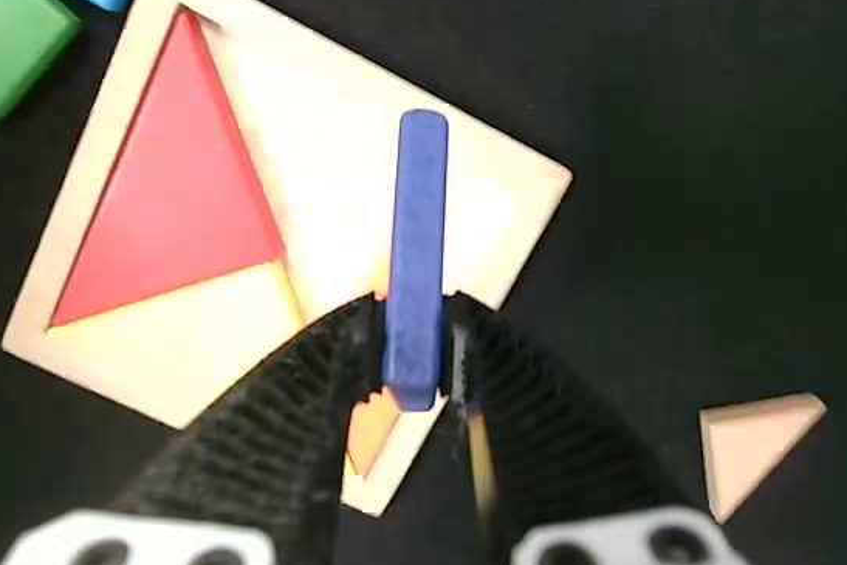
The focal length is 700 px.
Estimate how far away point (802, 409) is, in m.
0.210
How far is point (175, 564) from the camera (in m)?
0.071
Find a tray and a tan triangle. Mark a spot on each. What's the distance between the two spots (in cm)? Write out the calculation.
Tray: pixel (344, 127), depth ≈ 19.4 cm
Tan triangle: pixel (757, 441), depth ≈ 21.1 cm
Gap in the image plane ≈ 15.2 cm
Depth gap = 21.1 − 19.4 = 1.7 cm
Distance = √(gap in the image plane² + depth gap²) = √(15.2² + 1.7²) = 15.3 cm
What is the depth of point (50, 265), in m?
0.195
